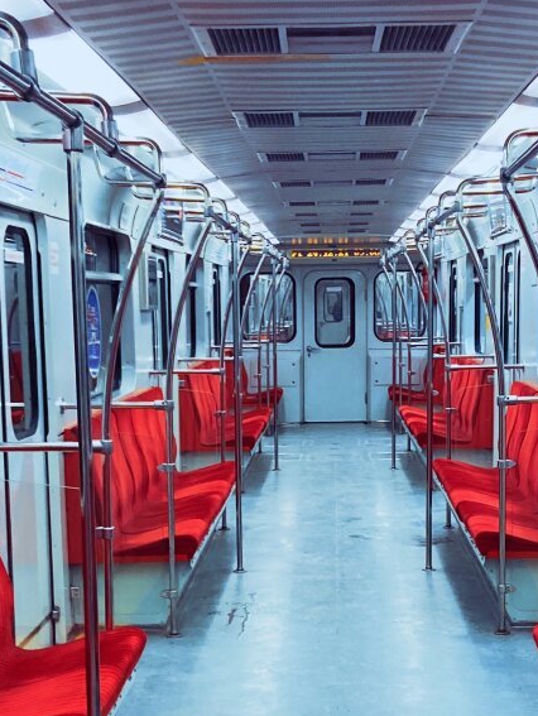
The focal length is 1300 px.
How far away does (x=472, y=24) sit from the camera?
419cm

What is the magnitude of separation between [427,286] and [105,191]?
2555 mm

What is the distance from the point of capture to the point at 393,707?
5.04m

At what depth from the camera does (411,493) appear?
11.3 meters

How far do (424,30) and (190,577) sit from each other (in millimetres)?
3743

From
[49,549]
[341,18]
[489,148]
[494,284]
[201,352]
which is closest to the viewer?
[341,18]

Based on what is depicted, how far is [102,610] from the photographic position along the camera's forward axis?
21.7ft

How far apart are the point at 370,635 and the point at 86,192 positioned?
10.0ft

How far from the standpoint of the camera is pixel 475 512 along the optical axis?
7168mm

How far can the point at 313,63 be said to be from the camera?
4788 mm

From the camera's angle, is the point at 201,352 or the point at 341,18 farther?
the point at 201,352

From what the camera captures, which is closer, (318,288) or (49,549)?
(49,549)

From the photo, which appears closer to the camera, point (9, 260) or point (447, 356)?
point (9, 260)

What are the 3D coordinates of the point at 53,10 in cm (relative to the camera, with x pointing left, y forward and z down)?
(64, 405, -102)

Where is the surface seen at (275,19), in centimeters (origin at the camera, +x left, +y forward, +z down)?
(-2, 409, -101)

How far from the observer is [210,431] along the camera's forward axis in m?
12.5

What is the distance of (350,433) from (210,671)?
39.8ft

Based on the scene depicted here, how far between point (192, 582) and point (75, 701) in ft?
12.8

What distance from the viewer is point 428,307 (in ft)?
27.9

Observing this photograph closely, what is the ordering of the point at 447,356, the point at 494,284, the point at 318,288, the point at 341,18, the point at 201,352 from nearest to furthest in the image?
the point at 341,18
the point at 447,356
the point at 494,284
the point at 201,352
the point at 318,288

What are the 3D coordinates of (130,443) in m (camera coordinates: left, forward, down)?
(0.86, 8.09, 0.54)

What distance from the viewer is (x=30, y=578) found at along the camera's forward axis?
19.4ft

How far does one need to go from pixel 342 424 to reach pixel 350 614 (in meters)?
12.7
